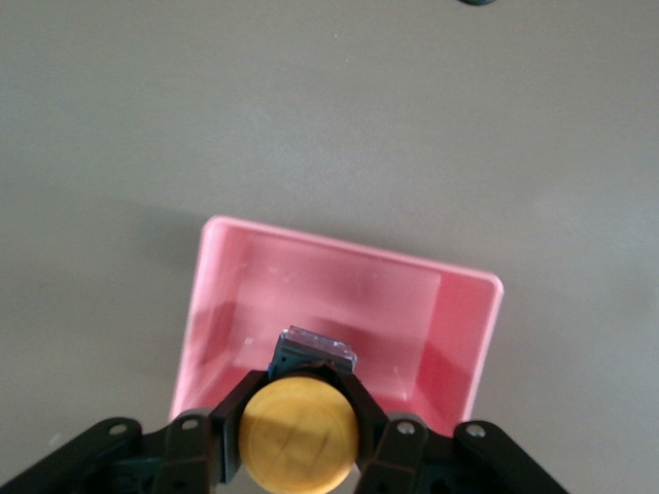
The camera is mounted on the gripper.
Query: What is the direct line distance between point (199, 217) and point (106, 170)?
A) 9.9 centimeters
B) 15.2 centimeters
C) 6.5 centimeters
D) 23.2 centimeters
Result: C
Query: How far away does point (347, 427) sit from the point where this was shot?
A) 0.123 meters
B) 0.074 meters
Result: A
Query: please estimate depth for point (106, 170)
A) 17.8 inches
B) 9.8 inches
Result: B
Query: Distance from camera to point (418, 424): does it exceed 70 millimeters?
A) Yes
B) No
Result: A
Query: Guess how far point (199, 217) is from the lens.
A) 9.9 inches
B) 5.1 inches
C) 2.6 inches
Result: A
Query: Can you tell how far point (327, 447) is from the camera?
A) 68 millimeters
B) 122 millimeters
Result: B
